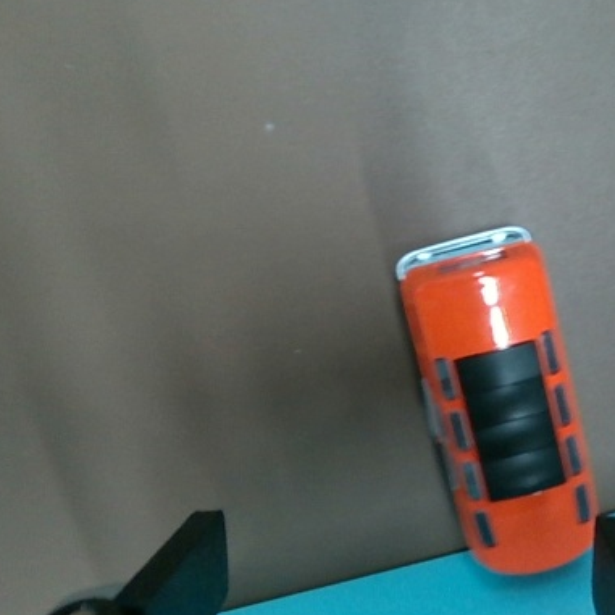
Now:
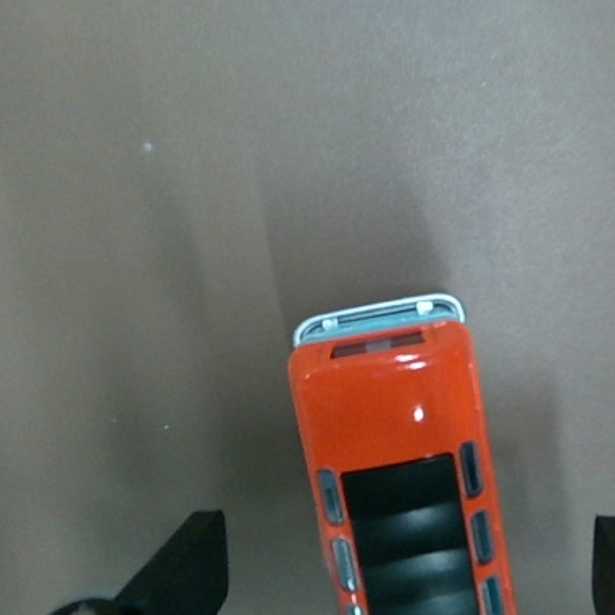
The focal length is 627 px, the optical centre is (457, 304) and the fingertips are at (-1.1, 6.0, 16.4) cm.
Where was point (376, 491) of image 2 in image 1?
[480, 372]
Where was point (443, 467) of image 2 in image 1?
[528, 352]
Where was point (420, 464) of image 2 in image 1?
[511, 350]
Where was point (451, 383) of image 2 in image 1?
[530, 287]
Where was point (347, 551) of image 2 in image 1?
[462, 419]
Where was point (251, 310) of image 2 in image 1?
[358, 252]
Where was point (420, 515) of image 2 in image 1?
[513, 390]
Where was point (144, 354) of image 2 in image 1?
[276, 294]
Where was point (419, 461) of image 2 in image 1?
[511, 348]
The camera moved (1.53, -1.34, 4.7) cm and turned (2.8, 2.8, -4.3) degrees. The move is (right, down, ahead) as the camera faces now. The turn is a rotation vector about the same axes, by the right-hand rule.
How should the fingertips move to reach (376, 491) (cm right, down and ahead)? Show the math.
In image 1: (480, 372)
Lens distortion: small
Without the rotation = (480, 372) rotated by (-2.8, -2.8, 4.3) degrees = (443, 404)
Shift in y = 404 - 491 = -87 px
Pixels from centre = 404 - 304 = 100 px
Depth = (focal length * move down - pixels from centre * move ahead) / shift = (627 * (-1.34) - 100 * 4.7) / (-87) = (-840.18 - 470) / (-87) = -1310.18 / (-87) = 15.1 cm
Right of the camera = (x - centre x) * depth / focal length = (376 - 457) * 15.1 / 627 = -2.0 cm
Down from the camera = (y - centre y) * depth / focal length = (491 - 304) * 15.1 / 627 = 4.5 cm
From the fingertips = (right, down, depth) - fingertips = (-2.0, 4.5, 15.1) - (-1.1, 6.0, 16.4) = (-0.9, -1.5, -1.3) cm
Between the fingers? maybe
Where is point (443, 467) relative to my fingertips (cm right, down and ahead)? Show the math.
In image 1: (528, 352)
Lens distortion: small
Without the rotation = (528, 352) rotated by (-2.8, -2.8, 4.3) degrees = (492, 387)
Shift in y = 387 - 467 = -80 px
Pixels from centre = 387 - 304 = 83 px
Depth = (focal length * move down - pixels from centre * move ahead) / shift = (627 * (-1.34) - 83 * 4.7) / (-80) = (-840.18 - 390.1) / (-80) = -1230.28 / (-80) = 15.4 cm
Right of the camera = (x - centre x) * depth / focal length = (443 - 457) * 15.4 / 627 = -0.3 cm
Down from the camera = (y - centre y) * depth / focal length = (467 - 304) * 15.4 / 627 = 4.0 cm
From the fingertips = (right, down, depth) - fingertips = (-0.3, 4.0, 15.4) - (-1.1, 6.0, 16.4) = (0.8, -2.0, -1.0) cm
Between the fingers? no
